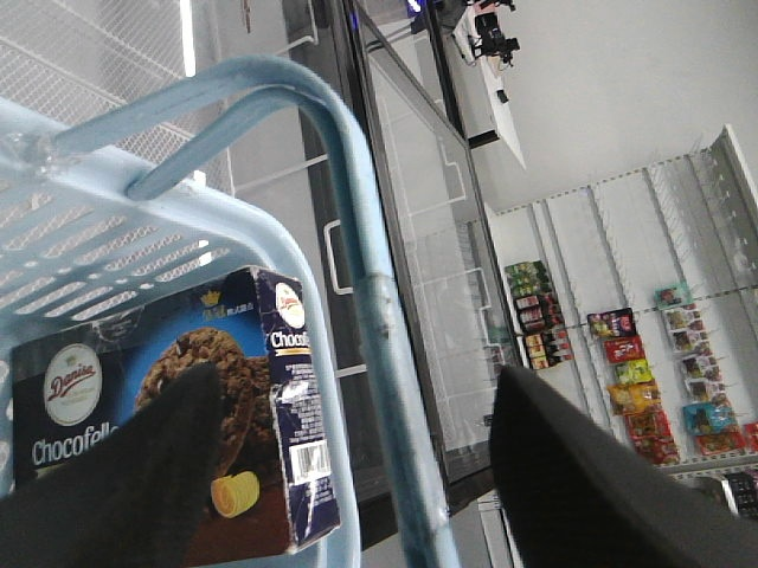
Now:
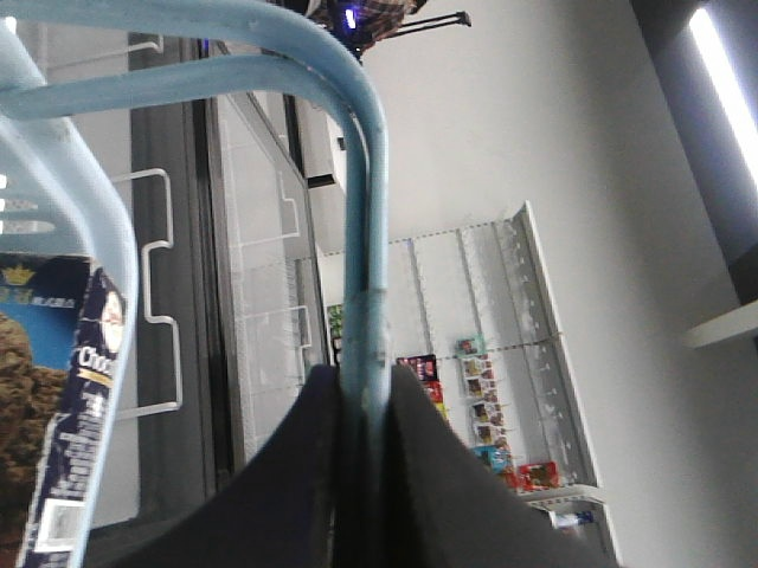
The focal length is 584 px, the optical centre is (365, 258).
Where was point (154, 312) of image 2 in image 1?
[341, 285]
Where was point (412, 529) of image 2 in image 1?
on the gripper
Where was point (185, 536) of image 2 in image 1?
on the gripper
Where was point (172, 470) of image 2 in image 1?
[373, 425]
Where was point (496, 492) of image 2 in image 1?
on the gripper
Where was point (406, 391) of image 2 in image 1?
on the gripper
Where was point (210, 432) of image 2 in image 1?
hidden
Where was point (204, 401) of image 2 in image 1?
hidden
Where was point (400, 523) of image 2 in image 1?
on the gripper
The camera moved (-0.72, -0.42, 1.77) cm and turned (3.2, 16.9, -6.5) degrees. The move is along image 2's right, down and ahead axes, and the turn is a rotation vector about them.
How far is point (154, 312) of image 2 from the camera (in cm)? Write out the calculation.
Match in image 1: (341, 285)
Lens distortion: small
Without the rotation = (341, 285) rotated by (-3.2, -16.9, 6.5) degrees = (156, 307)
Disparity in y = 307 - 312 = -5 px, too small to triangulate
Depth ≈ 75.6 cm
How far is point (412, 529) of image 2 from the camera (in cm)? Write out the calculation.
Match in image 1: it moves with the camera, so can't triangulate
Depth ≈ 7.5 cm
